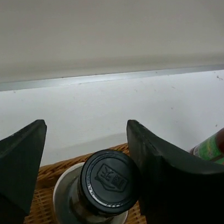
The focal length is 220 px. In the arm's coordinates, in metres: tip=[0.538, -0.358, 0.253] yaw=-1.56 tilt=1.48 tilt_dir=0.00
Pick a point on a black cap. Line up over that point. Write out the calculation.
Black cap: at (110, 181)
Where the gripper would land: (67, 193)
Offset right in the image ≈ 0.010 m
Offset up in the image ≈ -0.044 m, after correcting for the viewing angle (in raw pixels, the point is above the landing spot)
Image right, in the arm's axes = (cos(yaw), sin(yaw)) = (cos(-1.56), sin(-1.56)) = (0.011, -1.000)
Image up, in the arm's axes = (-sin(yaw), cos(yaw)) = (1.000, 0.011)
Move = offset right * image right + offset up * image up = 0.010 * (0.011, -1.000) + (-0.044) * (1.000, 0.011) = (-0.044, -0.010) m
New position = tip + move = (0.538, -0.358) + (-0.044, -0.010) = (0.494, -0.368) m
Length of the move = sqrt((-0.044)^2 + (-0.010)^2) = 0.045 m
Lined up already (within 0.02 m)? 0.045 >= 0.02, so no
